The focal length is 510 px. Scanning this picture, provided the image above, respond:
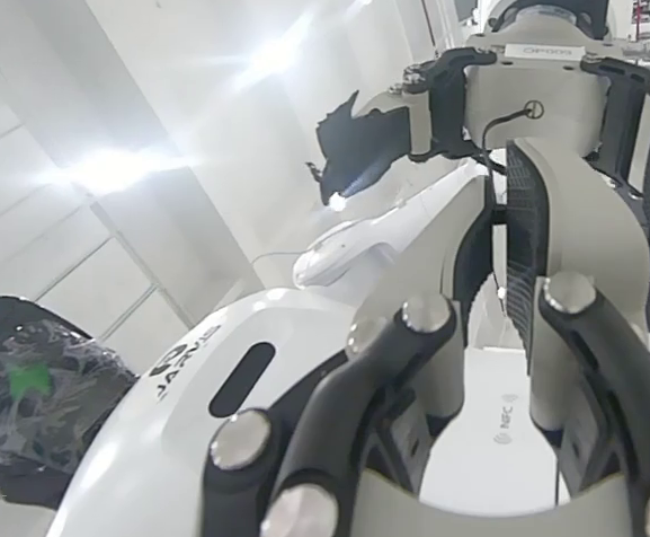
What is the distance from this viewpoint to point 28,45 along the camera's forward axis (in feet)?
11.678

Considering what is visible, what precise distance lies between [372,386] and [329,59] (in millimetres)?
6042

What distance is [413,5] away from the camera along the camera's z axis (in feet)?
21.170

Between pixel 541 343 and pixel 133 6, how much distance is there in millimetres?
4371

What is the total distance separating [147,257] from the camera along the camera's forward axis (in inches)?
167.26

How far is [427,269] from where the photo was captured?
0.356 ft

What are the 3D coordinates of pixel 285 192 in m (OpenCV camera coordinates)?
(-0.361, -0.812, 5.530)

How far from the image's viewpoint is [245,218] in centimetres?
503.2

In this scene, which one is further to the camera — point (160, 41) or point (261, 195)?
point (261, 195)

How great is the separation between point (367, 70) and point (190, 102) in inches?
105.40

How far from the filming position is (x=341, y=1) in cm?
556.1

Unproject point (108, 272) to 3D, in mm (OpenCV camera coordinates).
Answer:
(-1298, -38, 3964)

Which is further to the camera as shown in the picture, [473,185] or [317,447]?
[473,185]

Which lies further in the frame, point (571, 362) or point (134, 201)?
point (134, 201)

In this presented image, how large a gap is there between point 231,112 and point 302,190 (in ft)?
4.319

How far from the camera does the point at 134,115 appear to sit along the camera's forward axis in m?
3.873

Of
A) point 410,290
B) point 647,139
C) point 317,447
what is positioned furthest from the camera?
point 647,139

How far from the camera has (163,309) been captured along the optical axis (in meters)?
4.337

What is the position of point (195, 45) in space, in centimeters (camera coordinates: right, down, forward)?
(-100.2, -180.7, 432.1)

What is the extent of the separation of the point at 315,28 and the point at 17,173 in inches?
121.82

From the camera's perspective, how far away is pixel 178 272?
15.042 ft

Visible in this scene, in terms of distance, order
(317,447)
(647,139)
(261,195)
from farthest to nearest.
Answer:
(261,195) > (647,139) > (317,447)
